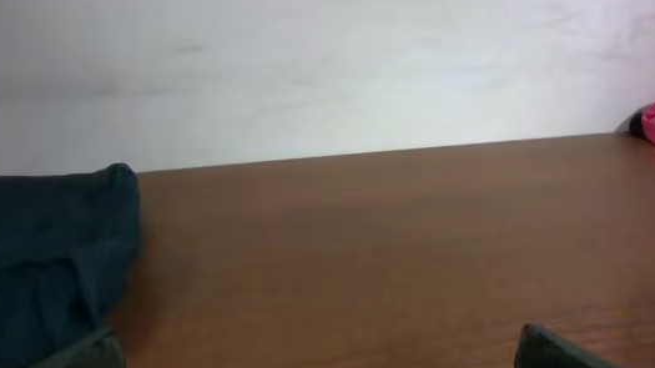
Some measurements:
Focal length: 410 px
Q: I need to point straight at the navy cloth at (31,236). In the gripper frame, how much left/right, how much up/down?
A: 27.0 cm left and 11.8 cm down.
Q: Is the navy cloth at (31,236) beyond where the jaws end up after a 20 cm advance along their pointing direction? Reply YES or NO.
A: YES.
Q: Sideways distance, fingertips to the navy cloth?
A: 27.0 cm left.
